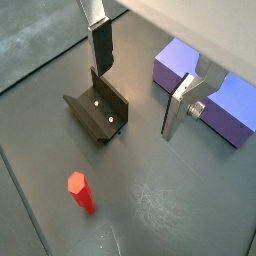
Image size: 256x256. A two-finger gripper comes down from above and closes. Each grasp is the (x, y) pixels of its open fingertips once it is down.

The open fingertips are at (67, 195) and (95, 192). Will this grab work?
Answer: Yes

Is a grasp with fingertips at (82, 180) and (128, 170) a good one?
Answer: No

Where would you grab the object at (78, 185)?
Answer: [[67, 206], [94, 178]]

